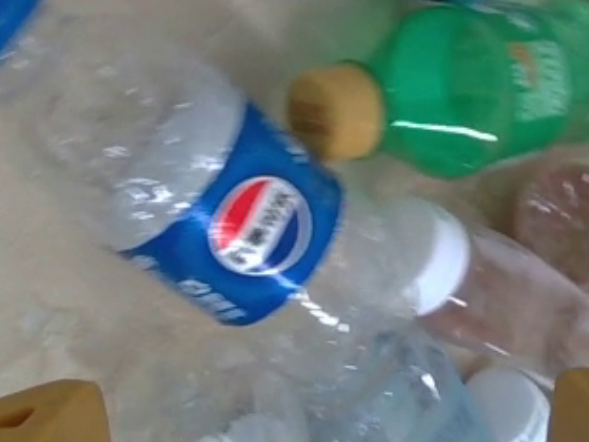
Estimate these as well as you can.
[request] depth of the green bottle at [485, 86] relative to the Pepsi bottle at [172, 181], how much more
[reply] 2.2 inches.
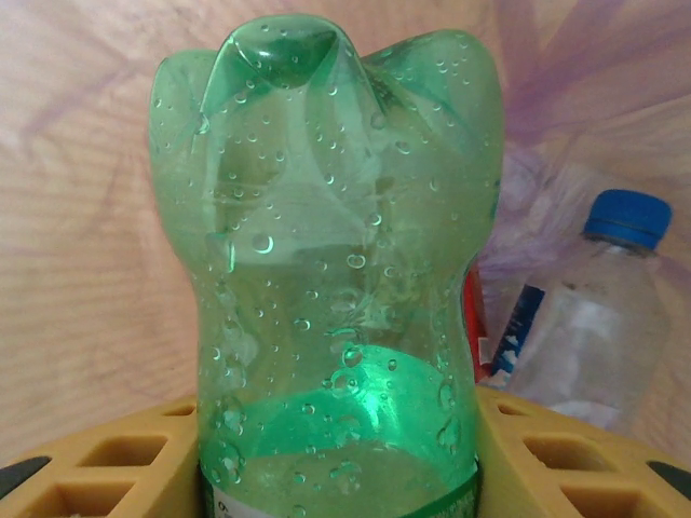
[request] depth of the liner at [87, 162] relative to the point at [366, 157], how much more
[reply] 2.1 inches.
